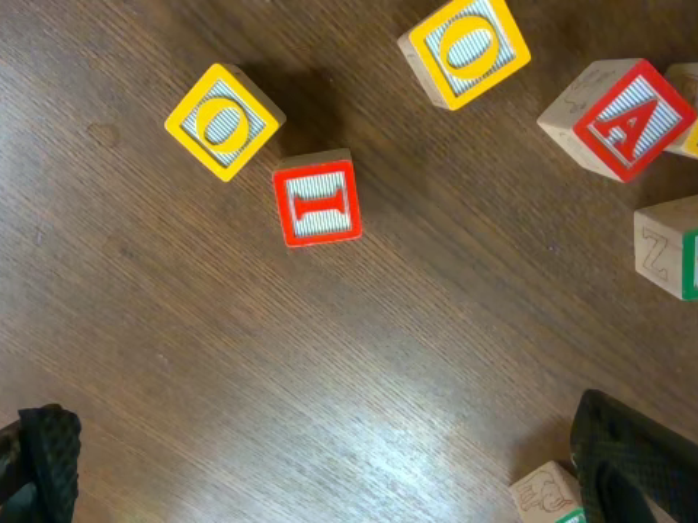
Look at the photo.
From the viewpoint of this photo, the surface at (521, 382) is 24.1 cm away.
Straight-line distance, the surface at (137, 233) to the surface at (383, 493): 19.3 cm.
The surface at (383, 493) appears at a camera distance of 26.7 cm.
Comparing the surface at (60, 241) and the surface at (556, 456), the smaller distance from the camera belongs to the surface at (60, 241).
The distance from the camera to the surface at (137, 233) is 20.8 cm.
